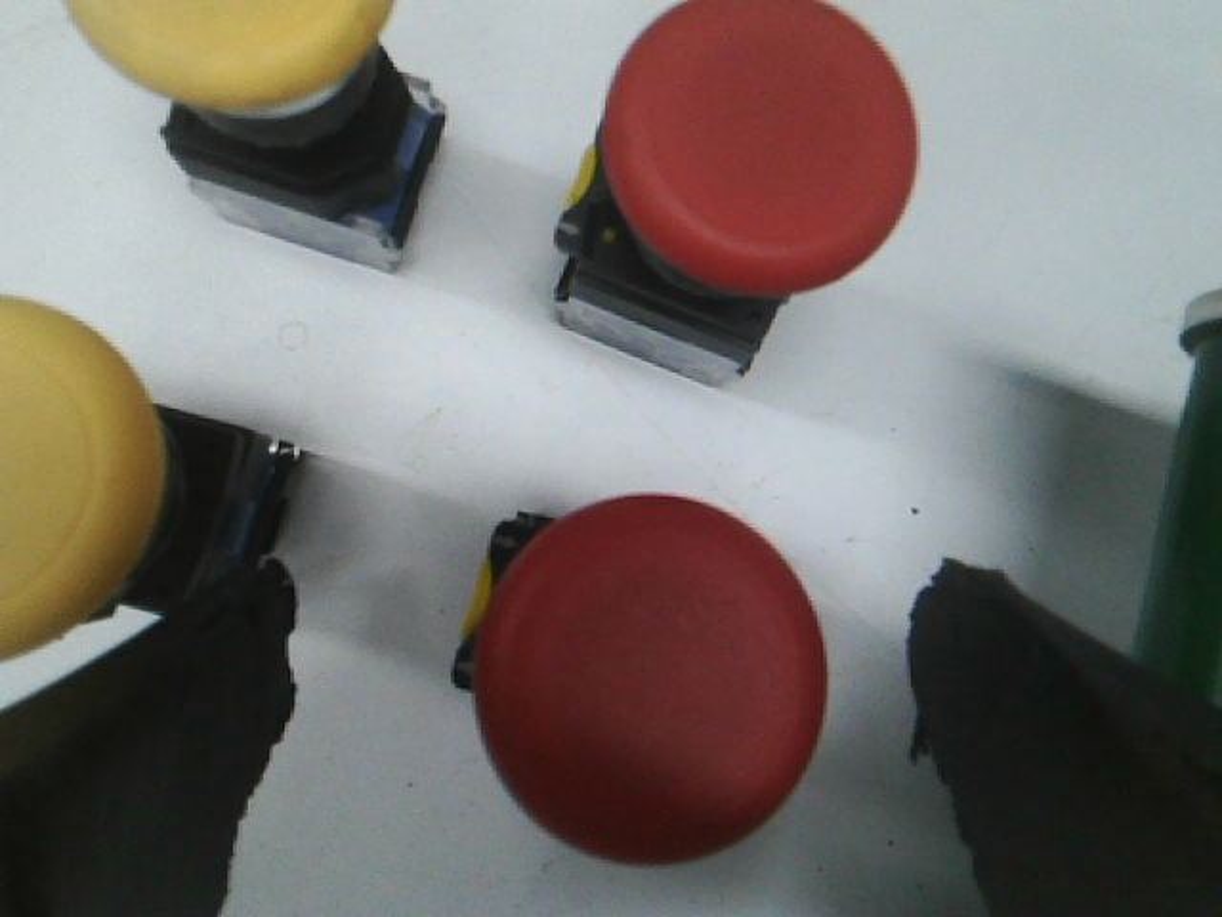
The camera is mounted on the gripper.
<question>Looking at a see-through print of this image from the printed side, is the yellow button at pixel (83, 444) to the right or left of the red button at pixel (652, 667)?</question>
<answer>Left</answer>
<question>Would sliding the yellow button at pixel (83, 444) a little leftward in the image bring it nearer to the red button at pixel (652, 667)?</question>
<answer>No</answer>
